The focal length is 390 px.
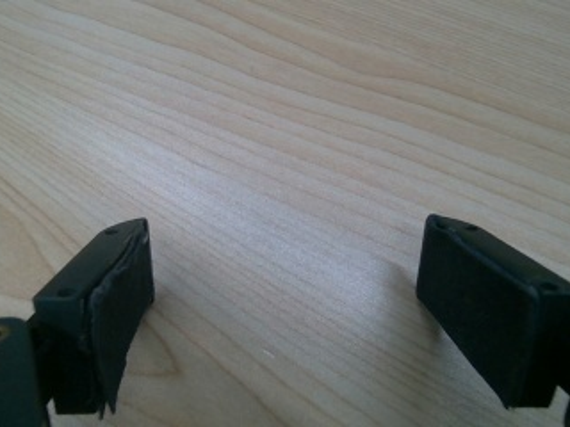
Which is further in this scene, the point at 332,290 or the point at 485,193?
the point at 485,193

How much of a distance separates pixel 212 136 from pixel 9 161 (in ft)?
0.22

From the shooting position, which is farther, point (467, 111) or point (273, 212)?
point (467, 111)

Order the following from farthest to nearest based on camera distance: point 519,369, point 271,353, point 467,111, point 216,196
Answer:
1. point 467,111
2. point 216,196
3. point 271,353
4. point 519,369

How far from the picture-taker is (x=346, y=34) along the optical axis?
162mm

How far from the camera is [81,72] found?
142 mm

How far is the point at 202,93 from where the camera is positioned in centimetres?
14.1

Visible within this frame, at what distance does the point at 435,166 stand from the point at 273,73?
68 millimetres

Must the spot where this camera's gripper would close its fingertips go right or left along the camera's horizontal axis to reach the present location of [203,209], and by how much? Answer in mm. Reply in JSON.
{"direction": "left", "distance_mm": 25}

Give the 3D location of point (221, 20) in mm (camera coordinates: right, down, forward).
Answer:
(-27, -82, 162)

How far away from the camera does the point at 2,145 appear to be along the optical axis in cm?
12.3

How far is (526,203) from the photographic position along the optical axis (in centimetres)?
12.7

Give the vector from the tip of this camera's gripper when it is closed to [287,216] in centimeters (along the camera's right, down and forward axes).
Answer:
(0.1, -0.6, 0.5)

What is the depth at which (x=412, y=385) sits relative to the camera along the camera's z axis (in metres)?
0.10

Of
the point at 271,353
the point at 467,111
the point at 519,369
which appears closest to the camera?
the point at 519,369

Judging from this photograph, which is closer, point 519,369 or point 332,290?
point 519,369

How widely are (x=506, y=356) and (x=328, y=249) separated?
5.3 centimetres

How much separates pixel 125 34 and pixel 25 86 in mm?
44

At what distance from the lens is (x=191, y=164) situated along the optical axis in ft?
0.41

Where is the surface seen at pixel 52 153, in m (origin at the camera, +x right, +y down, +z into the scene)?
(-0.077, -0.020, 0.123)

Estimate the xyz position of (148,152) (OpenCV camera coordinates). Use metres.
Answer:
(-0.046, -0.021, 0.126)

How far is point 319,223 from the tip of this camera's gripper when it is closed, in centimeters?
1.2

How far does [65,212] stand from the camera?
0.370 feet

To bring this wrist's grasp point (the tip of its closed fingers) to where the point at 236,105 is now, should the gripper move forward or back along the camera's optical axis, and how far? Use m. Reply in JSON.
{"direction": "forward", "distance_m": 0.026}

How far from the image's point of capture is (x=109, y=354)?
6.4 centimetres

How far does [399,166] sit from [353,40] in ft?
0.21

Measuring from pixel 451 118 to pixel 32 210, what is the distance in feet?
0.47
